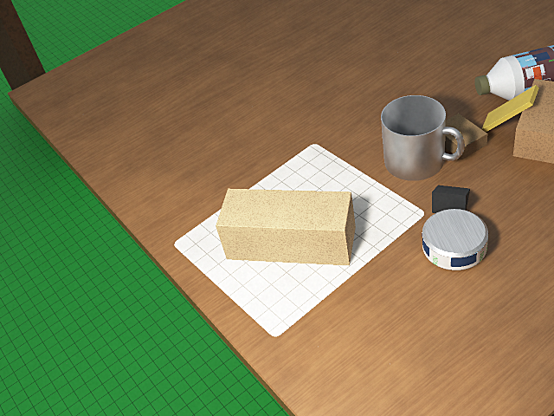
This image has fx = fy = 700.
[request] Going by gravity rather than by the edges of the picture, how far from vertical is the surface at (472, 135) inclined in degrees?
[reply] 89°
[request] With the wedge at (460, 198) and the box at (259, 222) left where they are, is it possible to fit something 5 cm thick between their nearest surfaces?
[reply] yes
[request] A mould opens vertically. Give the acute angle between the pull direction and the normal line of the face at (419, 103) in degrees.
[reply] 90°
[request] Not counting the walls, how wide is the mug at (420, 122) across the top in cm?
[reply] 9 cm
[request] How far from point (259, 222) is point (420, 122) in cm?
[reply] 32 cm
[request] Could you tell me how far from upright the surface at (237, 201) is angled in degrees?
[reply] 90°
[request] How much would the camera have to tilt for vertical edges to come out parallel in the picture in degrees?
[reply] 46°
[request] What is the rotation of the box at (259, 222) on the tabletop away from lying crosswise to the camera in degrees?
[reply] 11°
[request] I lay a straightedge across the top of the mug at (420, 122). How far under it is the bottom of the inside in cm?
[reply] 8 cm
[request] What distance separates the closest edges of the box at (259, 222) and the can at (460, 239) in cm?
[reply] 10 cm
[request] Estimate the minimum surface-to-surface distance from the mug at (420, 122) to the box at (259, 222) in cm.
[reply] 11 cm
